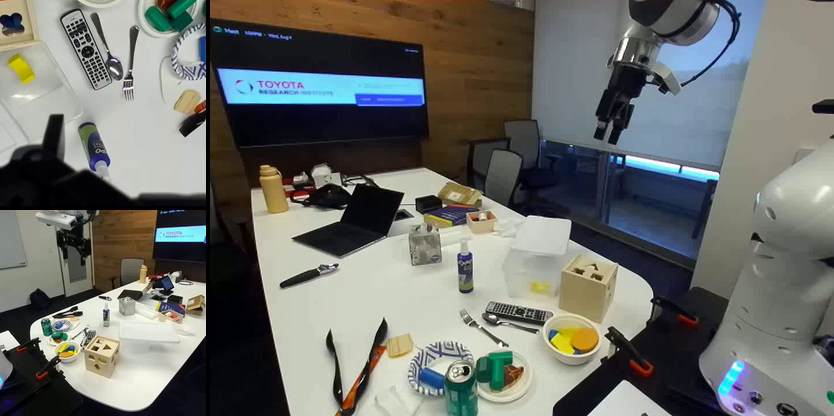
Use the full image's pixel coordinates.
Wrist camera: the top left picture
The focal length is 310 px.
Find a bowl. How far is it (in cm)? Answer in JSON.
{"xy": [98, 2], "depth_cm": 62.5}
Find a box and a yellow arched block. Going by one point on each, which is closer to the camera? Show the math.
Box: pixel (56, 105), depth ≈ 78.1 cm
Yellow arched block: pixel (21, 69), depth ≈ 68.2 cm
Depths: 68.2 < 78.1
Answer: yellow arched block
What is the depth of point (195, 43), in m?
0.791
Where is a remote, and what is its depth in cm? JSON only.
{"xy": [87, 50], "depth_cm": 71.0}
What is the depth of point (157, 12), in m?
0.698
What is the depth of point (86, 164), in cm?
90.1
